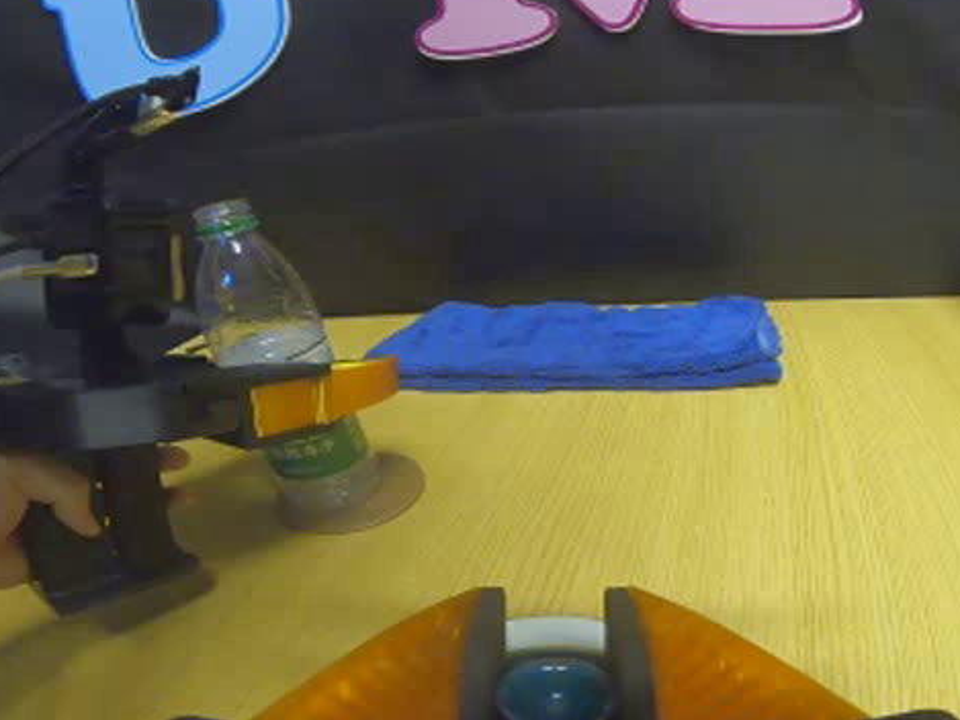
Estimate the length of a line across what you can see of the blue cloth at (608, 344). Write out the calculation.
Actual span: about 36.8 cm
Opposite edges: (371, 350), (778, 341)
Apparent span = sqrt((778 - 371)^2 + (350 - 341)^2) = 407 px
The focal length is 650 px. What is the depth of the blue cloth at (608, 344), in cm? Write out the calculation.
Depth = focal length * actual span / apparent span = 650 * 36.8 / 407 = 58.8 cm
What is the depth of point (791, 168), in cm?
56.7
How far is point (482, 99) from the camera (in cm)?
55.5
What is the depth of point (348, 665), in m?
0.102
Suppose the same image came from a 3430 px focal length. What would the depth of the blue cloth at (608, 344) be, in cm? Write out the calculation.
Depth = focal length * actual span / apparent span = 3430 * 36.8 / 407 = 310.1 cm
